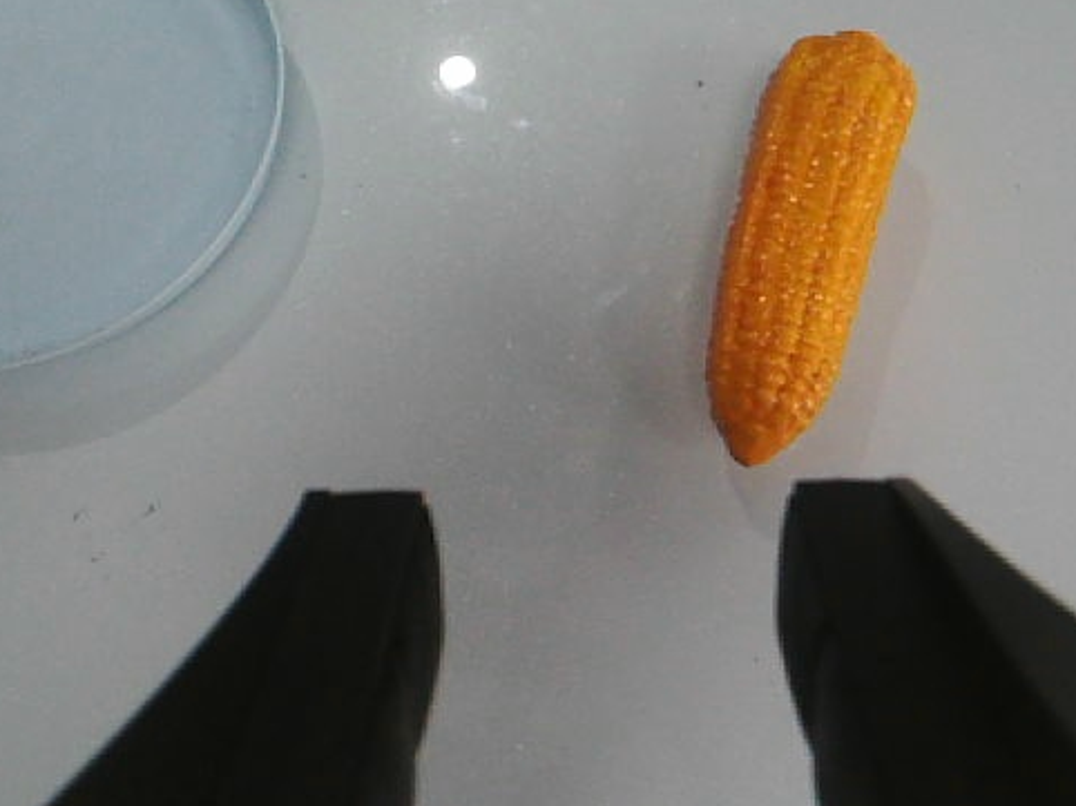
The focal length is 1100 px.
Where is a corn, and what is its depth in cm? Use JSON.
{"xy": [815, 237], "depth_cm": 31.5}
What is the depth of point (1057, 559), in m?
0.317
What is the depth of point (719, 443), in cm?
33.6
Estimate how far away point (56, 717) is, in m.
0.321
